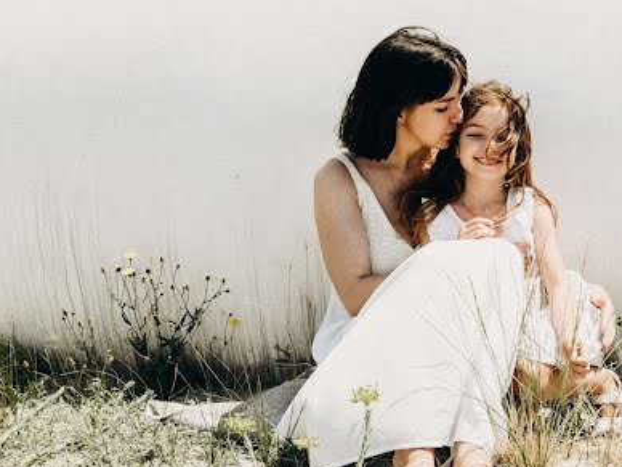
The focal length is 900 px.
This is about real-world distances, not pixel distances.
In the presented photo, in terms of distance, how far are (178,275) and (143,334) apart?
293 millimetres

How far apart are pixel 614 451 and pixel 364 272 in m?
1.01

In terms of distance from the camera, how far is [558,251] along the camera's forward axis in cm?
315

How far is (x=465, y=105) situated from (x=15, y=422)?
78.9 inches

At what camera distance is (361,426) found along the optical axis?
2807 mm

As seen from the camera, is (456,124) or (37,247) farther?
(37,247)

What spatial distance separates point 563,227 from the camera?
3.20 meters

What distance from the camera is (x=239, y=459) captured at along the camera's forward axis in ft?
10.4

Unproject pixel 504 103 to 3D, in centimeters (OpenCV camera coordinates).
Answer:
(66, -44, 301)

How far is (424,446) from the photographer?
8.90ft

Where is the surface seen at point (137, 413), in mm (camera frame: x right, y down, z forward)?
(-613, 640, 3458)

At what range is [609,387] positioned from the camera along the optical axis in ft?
10.1

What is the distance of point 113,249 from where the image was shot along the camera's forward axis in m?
3.60

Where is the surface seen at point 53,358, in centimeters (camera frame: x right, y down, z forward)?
(-101, 49, 385)

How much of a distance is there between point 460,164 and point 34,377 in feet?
6.25

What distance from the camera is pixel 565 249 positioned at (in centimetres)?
322

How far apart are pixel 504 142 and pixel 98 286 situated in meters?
1.68

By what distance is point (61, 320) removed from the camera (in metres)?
3.78

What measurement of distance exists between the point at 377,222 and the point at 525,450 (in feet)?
3.02

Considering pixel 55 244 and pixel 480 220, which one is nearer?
pixel 480 220
